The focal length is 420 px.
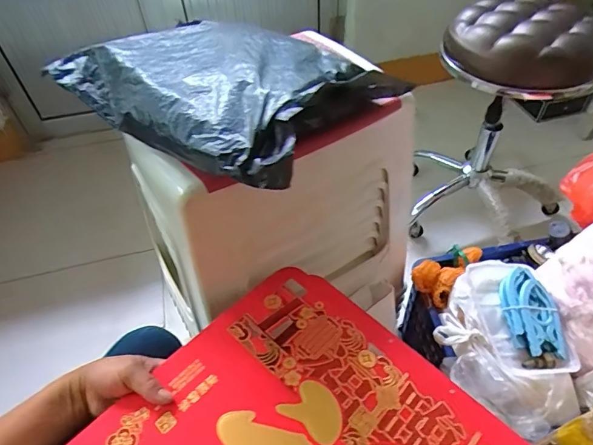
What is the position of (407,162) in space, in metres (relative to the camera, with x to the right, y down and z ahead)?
(0.159, -0.086, 0.602)

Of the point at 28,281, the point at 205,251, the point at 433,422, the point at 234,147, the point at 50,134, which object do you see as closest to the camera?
the point at 234,147

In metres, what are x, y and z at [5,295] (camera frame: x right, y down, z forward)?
(-0.837, 0.210, 1.203)

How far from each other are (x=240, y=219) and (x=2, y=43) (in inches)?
50.40

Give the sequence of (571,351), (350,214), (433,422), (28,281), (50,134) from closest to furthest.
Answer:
1. (433,422)
2. (350,214)
3. (571,351)
4. (28,281)
5. (50,134)

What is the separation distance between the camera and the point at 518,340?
0.670m

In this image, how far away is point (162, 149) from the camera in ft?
1.458

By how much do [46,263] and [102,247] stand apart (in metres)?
0.160

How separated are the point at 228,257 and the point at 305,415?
8.01 inches

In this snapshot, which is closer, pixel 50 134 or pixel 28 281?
pixel 28 281

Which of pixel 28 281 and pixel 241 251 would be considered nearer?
pixel 241 251

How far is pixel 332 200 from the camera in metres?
0.552

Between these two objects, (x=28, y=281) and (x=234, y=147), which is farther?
(x=28, y=281)

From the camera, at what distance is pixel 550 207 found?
47.00 inches

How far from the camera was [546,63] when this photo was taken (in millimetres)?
801

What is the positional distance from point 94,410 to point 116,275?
0.828m

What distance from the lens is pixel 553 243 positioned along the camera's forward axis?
791 mm

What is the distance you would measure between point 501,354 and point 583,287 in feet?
0.532

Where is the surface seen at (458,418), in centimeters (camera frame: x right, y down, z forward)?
(17.2, 20.7, 44.2)

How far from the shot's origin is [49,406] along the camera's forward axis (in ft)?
1.400

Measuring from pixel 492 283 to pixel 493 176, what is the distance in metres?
0.536

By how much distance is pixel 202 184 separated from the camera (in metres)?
0.423

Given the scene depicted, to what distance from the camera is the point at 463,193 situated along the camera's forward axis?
45.52 inches
